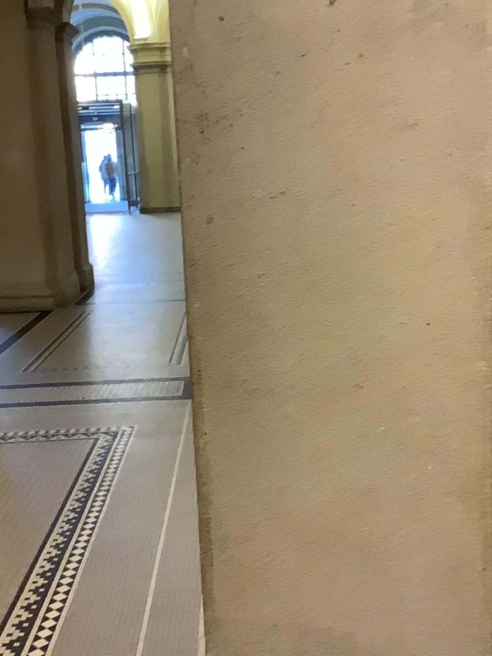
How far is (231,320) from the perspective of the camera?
1.52 m

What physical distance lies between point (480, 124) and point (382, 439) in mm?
572

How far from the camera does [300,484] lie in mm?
1583

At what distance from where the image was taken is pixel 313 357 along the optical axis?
60.4 inches

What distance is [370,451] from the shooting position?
157cm

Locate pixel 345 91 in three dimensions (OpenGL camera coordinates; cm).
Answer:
(17, 39, -144)

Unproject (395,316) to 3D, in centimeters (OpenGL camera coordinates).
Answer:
(26, 2, -152)

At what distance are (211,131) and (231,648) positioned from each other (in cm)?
95

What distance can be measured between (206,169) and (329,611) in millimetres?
841

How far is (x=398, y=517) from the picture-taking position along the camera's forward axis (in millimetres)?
1595

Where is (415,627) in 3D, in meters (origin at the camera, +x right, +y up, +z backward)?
(0.32, -0.56, -1.64)

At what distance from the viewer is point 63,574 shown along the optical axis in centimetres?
343

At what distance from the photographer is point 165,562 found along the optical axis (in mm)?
3504

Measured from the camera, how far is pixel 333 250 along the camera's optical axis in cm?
150

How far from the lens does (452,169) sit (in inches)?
57.7
